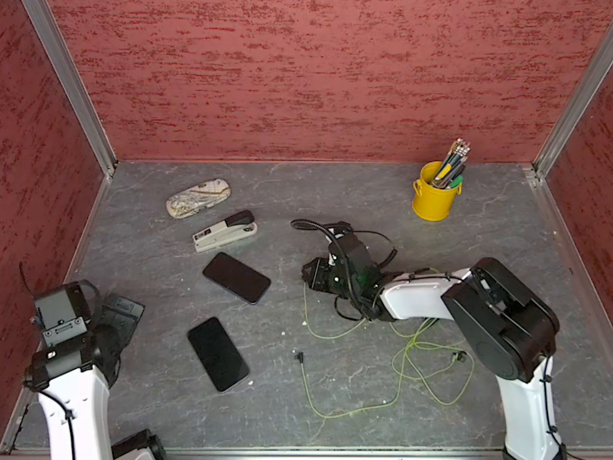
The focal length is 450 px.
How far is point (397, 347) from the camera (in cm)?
91.7
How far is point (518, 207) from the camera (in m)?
1.159
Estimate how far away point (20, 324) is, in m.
0.900
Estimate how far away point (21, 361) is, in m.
0.911
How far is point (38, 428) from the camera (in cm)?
81.8
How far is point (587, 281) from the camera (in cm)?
107.8
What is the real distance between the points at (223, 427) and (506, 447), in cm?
47.3
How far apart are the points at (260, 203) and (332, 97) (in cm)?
31.9
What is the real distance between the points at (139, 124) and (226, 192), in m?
0.292
